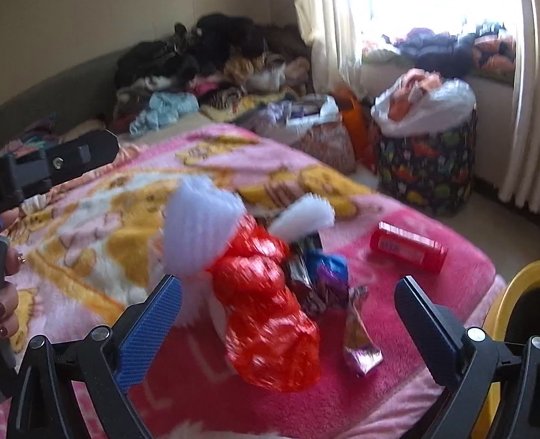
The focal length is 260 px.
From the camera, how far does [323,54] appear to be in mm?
1529

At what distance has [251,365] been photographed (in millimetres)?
133

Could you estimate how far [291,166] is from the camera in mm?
482

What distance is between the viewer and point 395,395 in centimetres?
16.2

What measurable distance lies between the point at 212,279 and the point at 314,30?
201.0 centimetres

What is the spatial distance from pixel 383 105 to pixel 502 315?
1136 mm

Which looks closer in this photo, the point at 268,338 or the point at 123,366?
the point at 123,366

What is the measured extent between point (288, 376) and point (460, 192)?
4.051ft

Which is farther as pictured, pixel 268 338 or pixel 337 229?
pixel 337 229

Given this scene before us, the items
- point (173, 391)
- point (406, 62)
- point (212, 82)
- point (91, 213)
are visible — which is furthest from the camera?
point (212, 82)

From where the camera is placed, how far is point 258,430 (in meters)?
0.149

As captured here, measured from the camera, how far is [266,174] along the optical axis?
1.560 ft

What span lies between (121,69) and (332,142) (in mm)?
1532

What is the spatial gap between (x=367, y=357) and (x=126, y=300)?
26.2cm

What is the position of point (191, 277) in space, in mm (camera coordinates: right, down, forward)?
(-58, 42, 183)

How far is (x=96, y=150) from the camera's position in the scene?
4.35 inches

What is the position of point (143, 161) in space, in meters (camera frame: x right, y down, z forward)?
(-0.387, -0.168, 0.714)

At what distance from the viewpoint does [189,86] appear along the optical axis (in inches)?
58.70

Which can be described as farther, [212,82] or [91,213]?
[212,82]

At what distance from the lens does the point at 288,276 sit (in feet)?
0.721

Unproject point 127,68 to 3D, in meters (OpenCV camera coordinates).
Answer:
(-1.013, -1.017, 1.391)

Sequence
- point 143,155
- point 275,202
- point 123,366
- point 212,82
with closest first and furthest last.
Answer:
point 123,366 → point 275,202 → point 143,155 → point 212,82

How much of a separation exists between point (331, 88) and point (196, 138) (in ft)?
3.921
